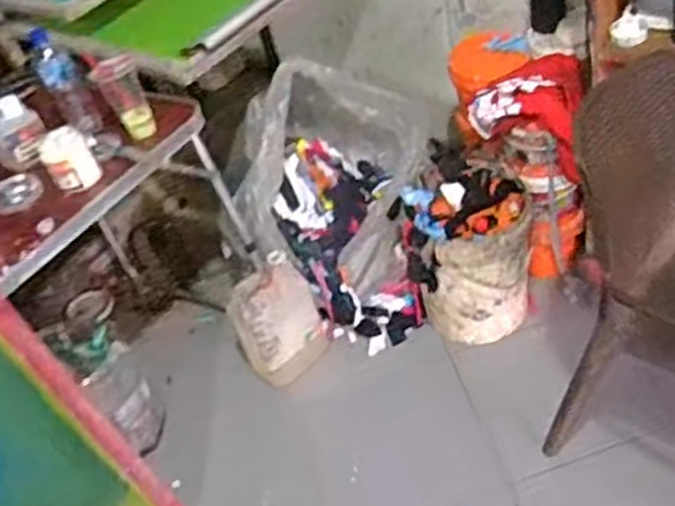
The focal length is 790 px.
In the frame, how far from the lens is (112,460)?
1599 mm

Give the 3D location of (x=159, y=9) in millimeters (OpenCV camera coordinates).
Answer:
(-439, -628, 2116)

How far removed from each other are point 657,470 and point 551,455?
231mm

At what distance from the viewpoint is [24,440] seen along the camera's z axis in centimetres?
148.0

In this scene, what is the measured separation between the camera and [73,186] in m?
1.53

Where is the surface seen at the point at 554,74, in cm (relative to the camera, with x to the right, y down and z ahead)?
(49.7, -40.5, 171.5)

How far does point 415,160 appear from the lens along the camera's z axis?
1.86 metres

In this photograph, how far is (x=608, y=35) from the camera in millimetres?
1572

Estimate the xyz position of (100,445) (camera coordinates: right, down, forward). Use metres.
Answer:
(-0.433, 0.364, 1.581)

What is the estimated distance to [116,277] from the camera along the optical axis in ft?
7.77

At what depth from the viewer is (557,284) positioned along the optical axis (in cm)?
198.6

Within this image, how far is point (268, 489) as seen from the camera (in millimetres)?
1794

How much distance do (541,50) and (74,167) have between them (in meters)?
1.06

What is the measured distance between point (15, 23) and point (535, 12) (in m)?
1.24

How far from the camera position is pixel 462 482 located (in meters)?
1.71
